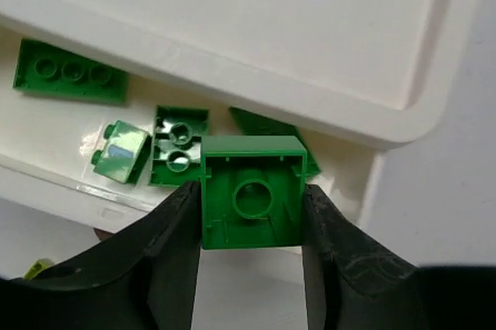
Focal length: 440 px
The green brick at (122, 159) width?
0.9 inches
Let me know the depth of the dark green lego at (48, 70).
10.4 inches.
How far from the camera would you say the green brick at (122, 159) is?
Somewhere near 9.5 inches.
